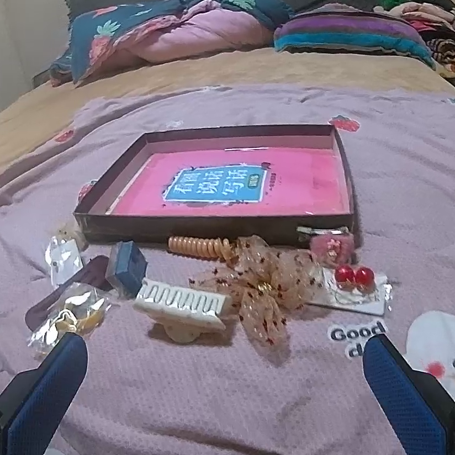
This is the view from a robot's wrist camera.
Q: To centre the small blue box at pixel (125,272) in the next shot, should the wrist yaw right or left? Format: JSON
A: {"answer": "left"}
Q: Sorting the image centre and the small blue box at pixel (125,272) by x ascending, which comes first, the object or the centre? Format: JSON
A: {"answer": "the object"}
